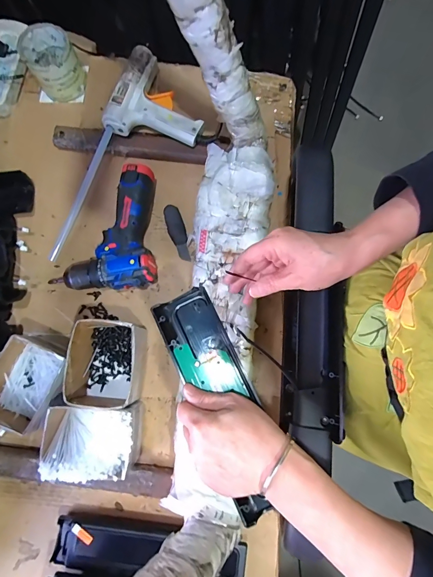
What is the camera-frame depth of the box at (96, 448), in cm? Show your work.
Edge pixels: (40, 445), (140, 445)
Real span parallel to the image plane ≈ 14.3 cm
Apparent span = 140 - 40 = 100 px
Focal length ≈ 320 px
Distance = focal length * real span / apparent span = 320 * 14.3 / 100 = 45.8 cm
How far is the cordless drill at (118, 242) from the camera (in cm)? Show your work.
Edge pixels: (149, 167), (70, 288)
Real span parallel to the image plane ≈ 24.0 cm
Apparent span = sqrt((149 - 70)^2 + (288 - 167)^2) = 145 px
Distance = focal length * real span / apparent span = 320 * 24.0 / 145 = 53.0 cm
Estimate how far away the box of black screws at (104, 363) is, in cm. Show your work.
Edge pixels: (104, 320), (104, 408)
Real span parallel to the image plane ≈ 13.3 cm
Apparent span = 408 - 320 = 88 px
Distance = focal length * real span / apparent span = 320 * 13.3 / 88 = 48.4 cm
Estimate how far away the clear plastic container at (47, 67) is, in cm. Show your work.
Edge pixels: (32, 24), (72, 100)
Real span parallel to the image plane ≈ 15.3 cm
Apparent span = sqrt((72 - 32)^2 + (100 - 24)^2) = 86 px
Distance = focal length * real span / apparent span = 320 * 15.3 / 86 = 56.9 cm
